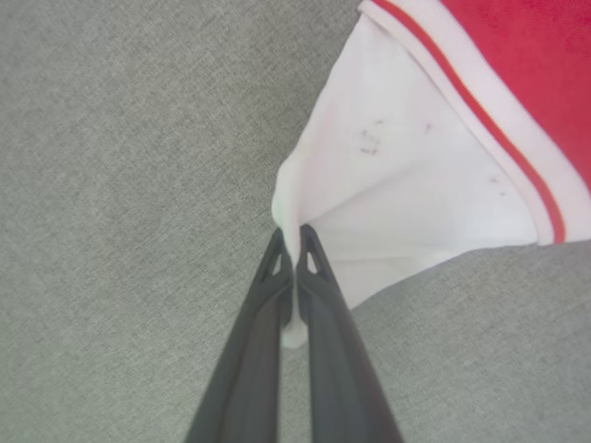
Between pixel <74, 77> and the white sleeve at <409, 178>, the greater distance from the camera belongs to pixel <74, 77>.
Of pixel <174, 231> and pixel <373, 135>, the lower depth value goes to pixel <373, 135>.
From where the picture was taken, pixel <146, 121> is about 14.0 centimeters away.
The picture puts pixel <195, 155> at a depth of 13.9 centimeters.
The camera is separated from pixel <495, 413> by 15.0 centimeters.
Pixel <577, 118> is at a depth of 10.6 centimeters.
